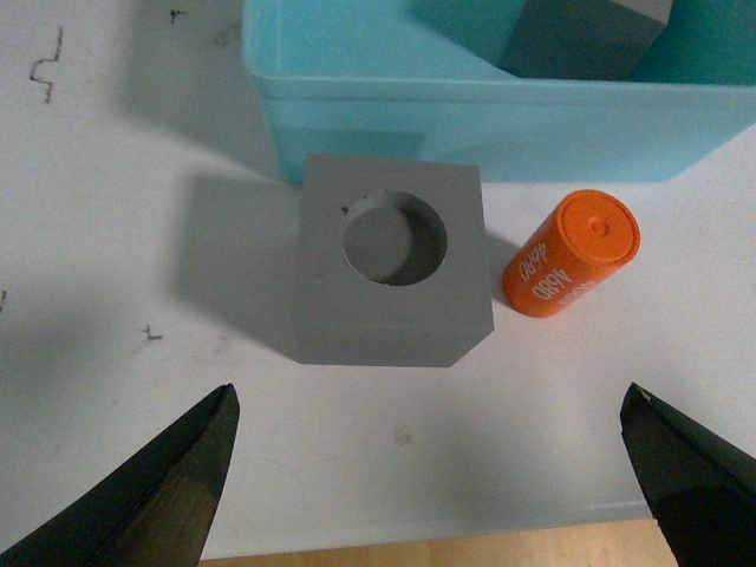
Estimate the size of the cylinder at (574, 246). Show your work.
True size ≈ 8.5 cm
Opposite edges: (506, 296), (627, 208)
Apparent size = √((627 - 506)² + (296 - 208)²) = 150 px
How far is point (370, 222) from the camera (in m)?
0.232
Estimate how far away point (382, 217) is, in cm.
23.5
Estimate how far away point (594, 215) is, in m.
0.238
